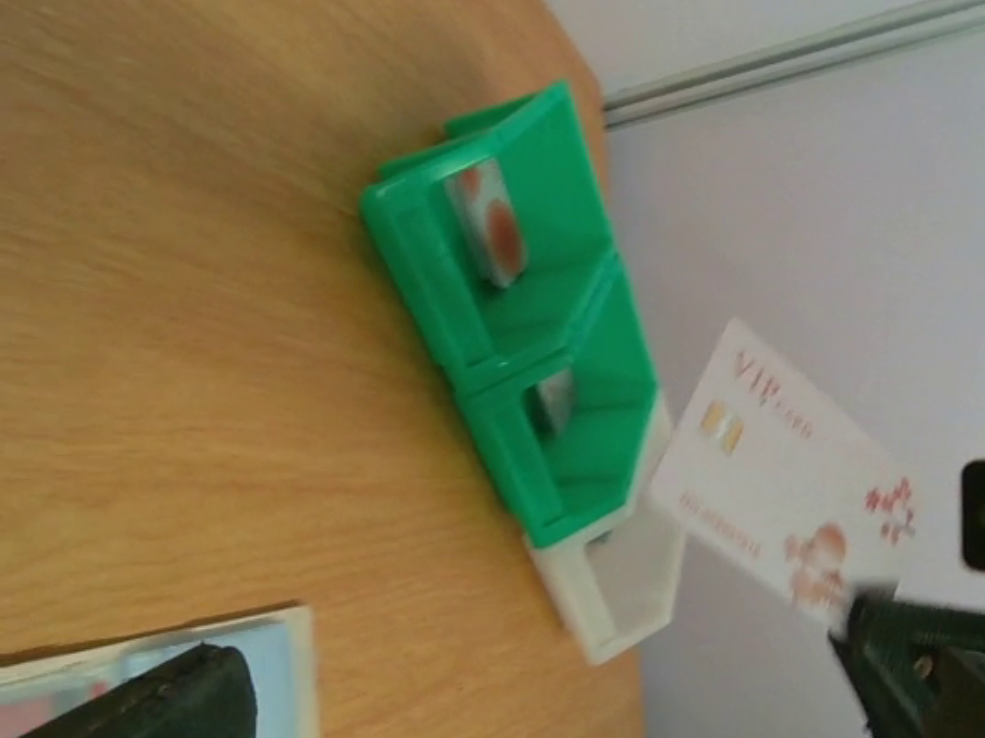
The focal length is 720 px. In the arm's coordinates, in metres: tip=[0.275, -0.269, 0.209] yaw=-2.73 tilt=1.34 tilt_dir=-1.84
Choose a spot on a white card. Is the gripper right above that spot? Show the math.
White card: at (770, 475)
Going straight down, the gripper lands: left of the picture
Error right in the picture ≈ 0.080 m
Error up in the picture ≈ 0.055 m
Picture right, in the arm's axes = (cos(yaw), sin(yaw)) = (cos(-2.73), sin(-2.73)) = (-0.916, -0.400)
Picture up, in the arm's axes = (-sin(yaw), cos(yaw)) = (0.400, -0.916)
Move = error right × picture right + error up × picture up = 0.080 × (-0.916, -0.400) + 0.055 × (0.400, -0.916) = (-0.051, -0.082) m
Target = tip + move = (0.275, -0.269) + (-0.051, -0.082) = (0.224, -0.351) m
Length of the move = √((-0.051)² + (-0.082)²) = 0.097 m
Lined up (within 0.02 m)? 0.097 ≥ 0.02, so no
